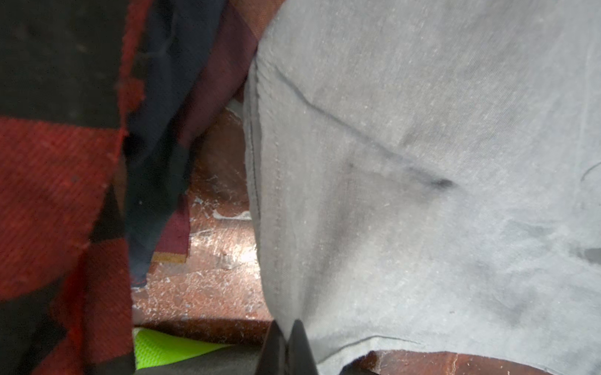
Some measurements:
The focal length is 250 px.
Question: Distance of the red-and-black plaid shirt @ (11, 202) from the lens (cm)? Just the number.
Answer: 5.0

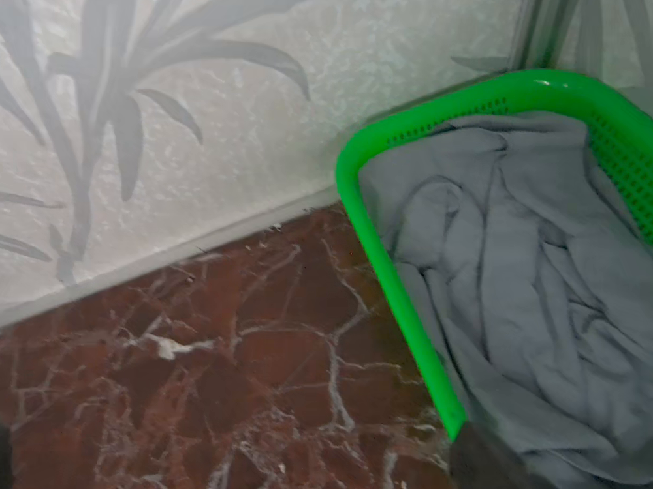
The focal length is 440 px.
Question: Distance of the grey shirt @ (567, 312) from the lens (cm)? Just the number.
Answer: 45.2

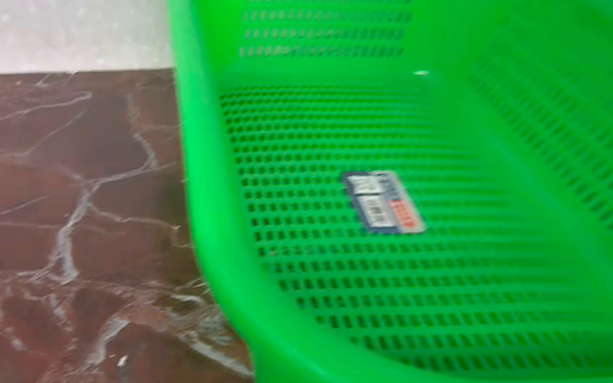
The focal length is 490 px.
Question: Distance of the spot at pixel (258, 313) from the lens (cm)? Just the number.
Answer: 11.9

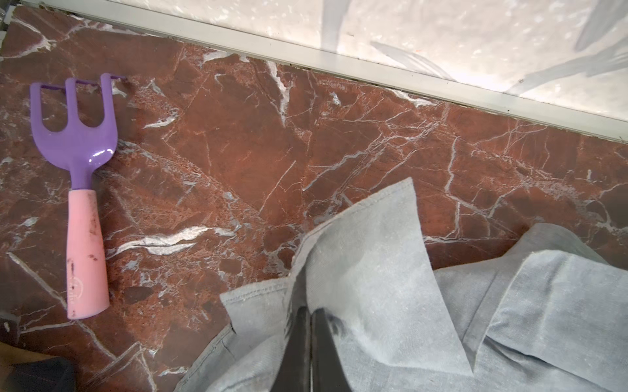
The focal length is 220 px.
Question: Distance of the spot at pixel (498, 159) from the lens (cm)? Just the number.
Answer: 21.4

